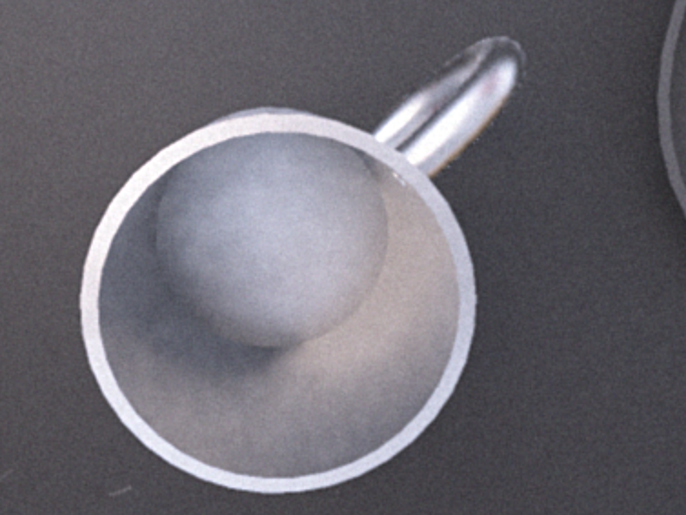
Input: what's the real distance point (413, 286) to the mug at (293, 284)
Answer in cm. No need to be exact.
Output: roughly 5 cm
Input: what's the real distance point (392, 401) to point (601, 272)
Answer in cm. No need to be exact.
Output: roughly 10 cm
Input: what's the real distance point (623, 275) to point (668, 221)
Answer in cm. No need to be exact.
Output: roughly 2 cm
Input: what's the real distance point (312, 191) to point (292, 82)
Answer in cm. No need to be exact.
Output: roughly 3 cm
